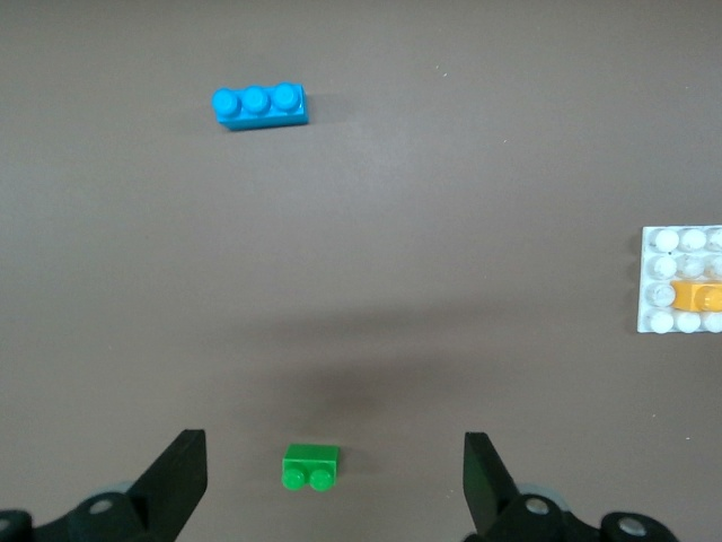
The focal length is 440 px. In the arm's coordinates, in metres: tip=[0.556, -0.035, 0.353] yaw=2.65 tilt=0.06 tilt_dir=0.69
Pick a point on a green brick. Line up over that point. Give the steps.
Green brick: pixel (310, 466)
Spot straight below the gripper: (362, 285)
Offset right in the image ≈ -0.064 m
Offset up in the image ≈ -0.205 m
Image right, in the arm's axes = (cos(yaw), sin(yaw)) = (cos(2.65), sin(2.65)) = (-0.882, 0.472)
Image up, in the arm's axes = (-sin(yaw), cos(yaw)) = (-0.472, -0.882)
Move = offset right × image right + offset up × image up = -0.064 × (-0.882, 0.472) + (-0.205) × (-0.472, -0.882) = (0.153, 0.151) m
Goal = tip + move = (0.556, -0.035) + (0.153, 0.151) = (0.709, 0.116) m
Length of the move = √(0.153² + 0.151²) = 0.215 m
Lined up before the move (within 0.02 m)? 0.215 ≥ 0.02, so no
